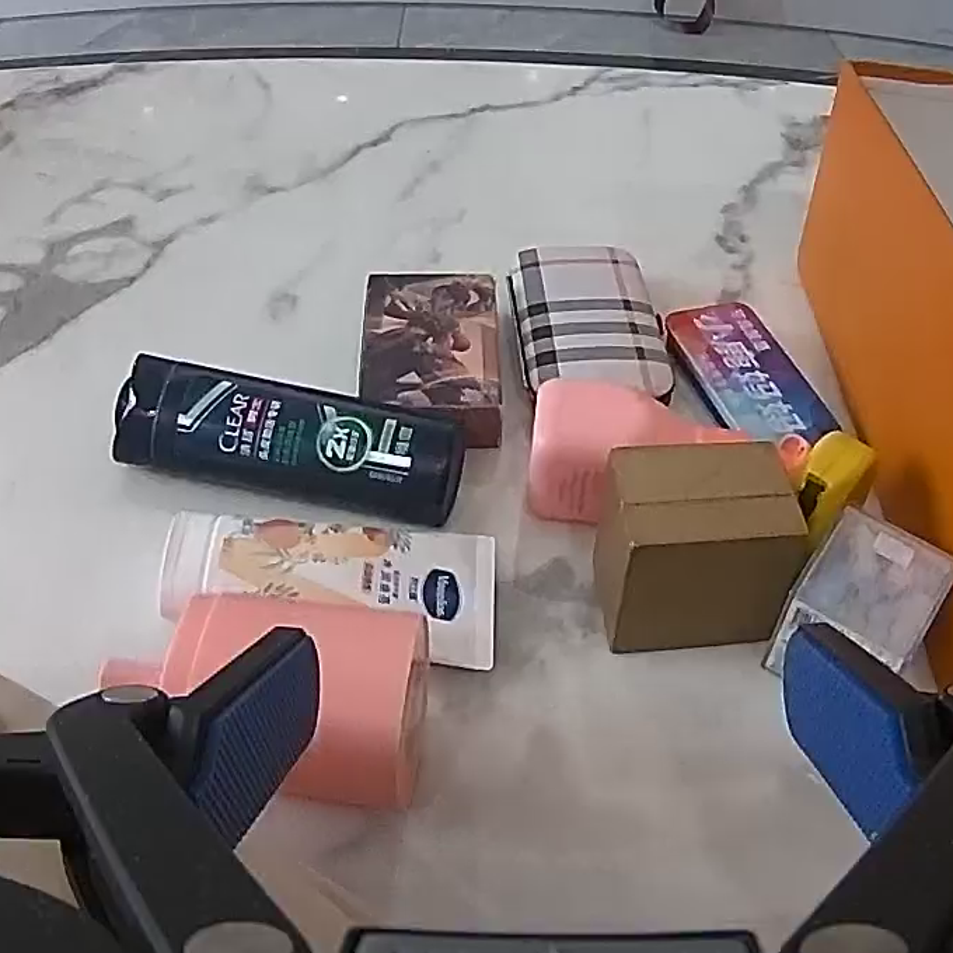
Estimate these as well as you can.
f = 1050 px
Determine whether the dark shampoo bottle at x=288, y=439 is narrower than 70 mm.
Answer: yes
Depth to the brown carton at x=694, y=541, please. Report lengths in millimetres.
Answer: The brown carton at x=694, y=541 sits about 309 mm away.
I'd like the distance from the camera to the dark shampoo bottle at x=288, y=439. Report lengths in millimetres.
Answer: Maybe 368 mm.
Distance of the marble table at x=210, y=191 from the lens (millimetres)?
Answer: Approximately 535 mm.
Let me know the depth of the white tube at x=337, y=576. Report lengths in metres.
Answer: Somewhere near 0.335 m.
